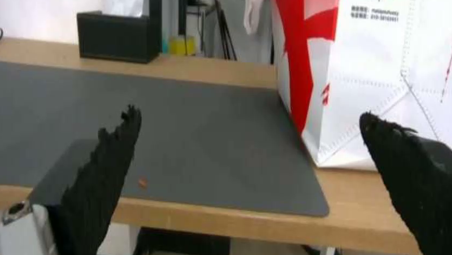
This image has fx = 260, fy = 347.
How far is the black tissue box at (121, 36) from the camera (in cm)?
73.2
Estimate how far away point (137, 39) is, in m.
0.733
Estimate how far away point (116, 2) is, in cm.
78.2
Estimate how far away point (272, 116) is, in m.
0.511
